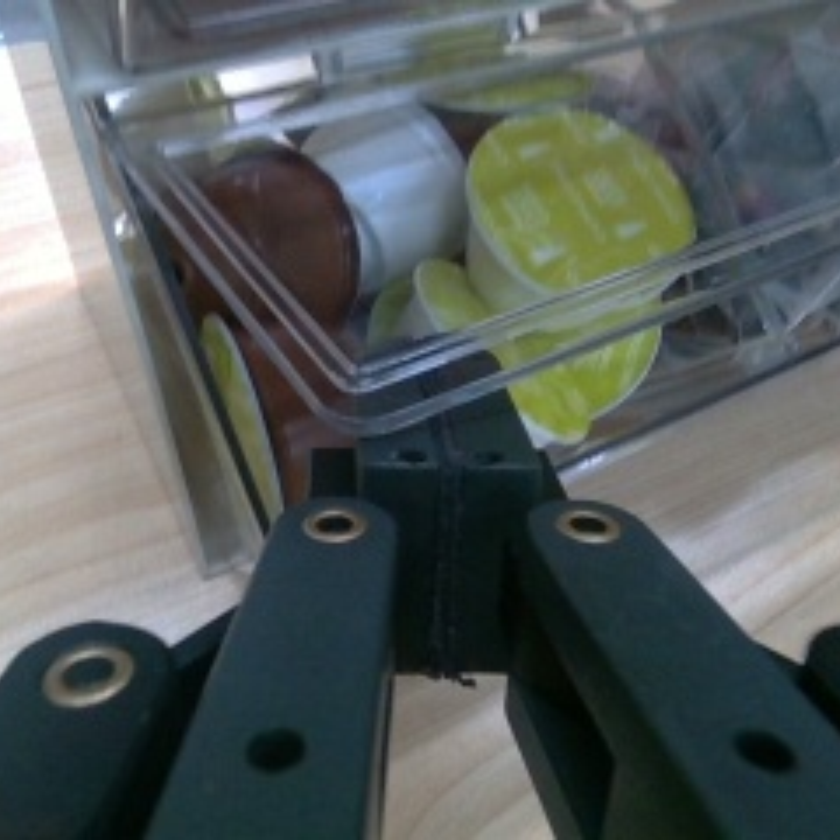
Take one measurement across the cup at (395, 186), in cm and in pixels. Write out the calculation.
Actual size ≈ 3.6 cm
Edge pixels: (366, 115), (425, 258)
Size in pixels = √((425 − 366)² + (258 − 115)²) = 155 px
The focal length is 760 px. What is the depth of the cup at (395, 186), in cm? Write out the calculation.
Distance from the camera = focal length × actual size / size in pixels = 760 × 3.6 / 155 = 17.7 cm
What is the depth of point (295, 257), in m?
0.168
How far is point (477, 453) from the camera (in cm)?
9.1
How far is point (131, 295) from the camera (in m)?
0.147
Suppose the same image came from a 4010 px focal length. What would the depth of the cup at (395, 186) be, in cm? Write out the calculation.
Distance from the camera = focal length × actual size / size in pixels = 4010 × 3.6 / 155 = 93.1 cm
